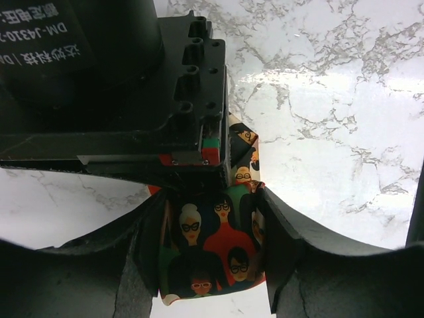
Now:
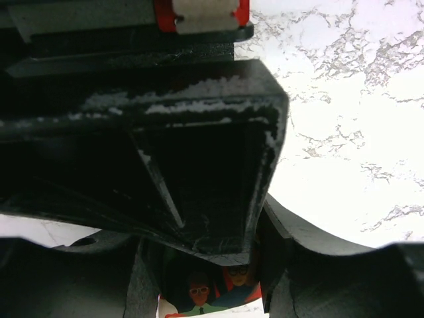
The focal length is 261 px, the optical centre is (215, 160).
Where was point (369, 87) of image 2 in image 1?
[365, 74]
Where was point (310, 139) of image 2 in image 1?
[305, 120]
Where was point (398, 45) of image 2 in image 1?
[397, 35]
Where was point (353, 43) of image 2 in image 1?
[354, 30]
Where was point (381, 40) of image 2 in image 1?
[381, 29]
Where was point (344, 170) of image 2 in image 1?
[336, 153]
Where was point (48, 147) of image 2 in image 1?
moved
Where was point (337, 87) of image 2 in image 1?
[335, 72]
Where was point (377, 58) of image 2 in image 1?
[376, 46]
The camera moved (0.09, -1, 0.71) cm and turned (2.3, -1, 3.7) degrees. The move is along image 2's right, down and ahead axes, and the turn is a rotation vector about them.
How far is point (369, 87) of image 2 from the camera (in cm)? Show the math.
Same point in image 1: (365, 74)
Lens distortion: small
Without the rotation = (365, 74) rotated by (-2.3, 1, -3.7) degrees = (364, 75)
Parallax in y = 75 − 87 = -12 px
Pixels from centre = 75 − 160 = -85 px
Depth = (focal length × move down − pixels from centre × move ahead) / parallax = (261 × (-1) − (-85) × 0.71) / (-12) = (-261 − (-60.35)) / (-12) = -200.65 / (-12) = 16.7 cm
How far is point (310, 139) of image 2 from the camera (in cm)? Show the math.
Same point in image 1: (305, 120)
Lens distortion: small
Without the rotation = (305, 120) rotated by (-2.3, 1, -3.7) degrees = (307, 125)
Parallax in y = 125 − 139 = -14 px
Pixels from centre = 125 − 160 = -35 px
Depth = (focal length × move down − pixels from centre × move ahead) / parallax = (261 × (-1) − (-35) × 0.71) / (-14) = (-261 − (-24.85)) / (-14) = -236.15 / (-14) = 16.9 cm
